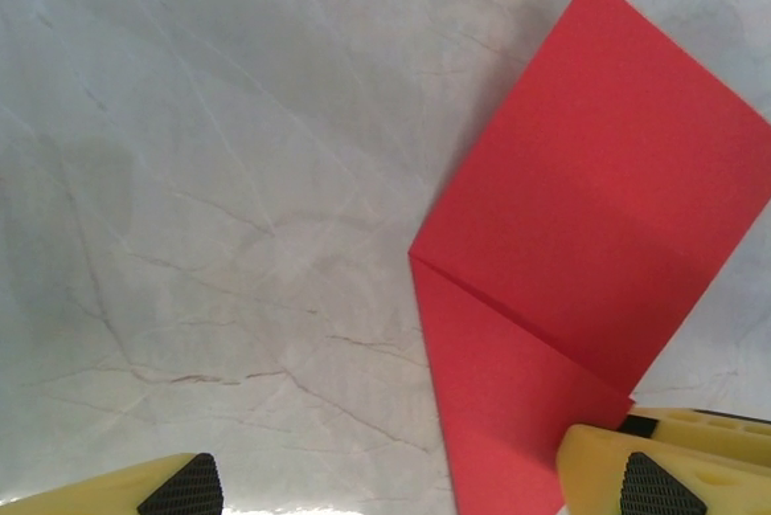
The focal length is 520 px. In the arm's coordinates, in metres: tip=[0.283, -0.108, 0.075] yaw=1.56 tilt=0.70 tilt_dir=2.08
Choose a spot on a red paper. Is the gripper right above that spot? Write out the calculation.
Red paper: at (622, 171)
Going straight down, the gripper lands at: (290, 390)
Offset right in the image ≈ 0.100 m
Offset up in the image ≈ 0.059 m
Image right, in the arm's axes = (cos(yaw), sin(yaw)) = (cos(1.56), sin(1.56)) = (0.011, 1.000)
Image up, in the arm's axes = (-sin(yaw), cos(yaw)) = (-1.000, 0.011)
Move = offset right × image right + offset up × image up = 0.100 × (0.011, 1.000) + 0.059 × (-1.000, 0.011) = (-0.058, 0.101) m
Target = tip + move = (0.283, -0.108) + (-0.058, 0.101) = (0.225, -0.007) m
Length of the move = √((-0.058)² + 0.101²) = 0.116 m
Lined up (within 0.02 m)? 0.116 ≥ 0.02, so no
